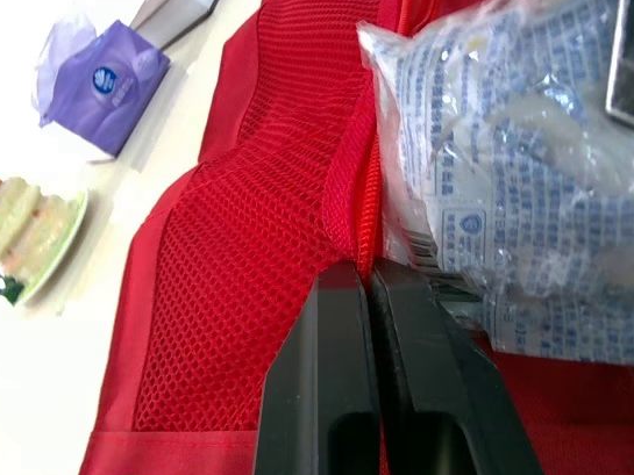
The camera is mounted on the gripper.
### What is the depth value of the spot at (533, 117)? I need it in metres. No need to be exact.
0.07 metres.

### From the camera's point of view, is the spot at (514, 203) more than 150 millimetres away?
No.

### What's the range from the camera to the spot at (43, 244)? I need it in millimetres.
380 millimetres.

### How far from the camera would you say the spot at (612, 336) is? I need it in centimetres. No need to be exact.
7 centimetres.

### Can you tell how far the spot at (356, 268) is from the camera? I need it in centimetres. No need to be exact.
9 centimetres.

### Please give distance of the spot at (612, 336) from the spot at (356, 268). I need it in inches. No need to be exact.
2 inches.

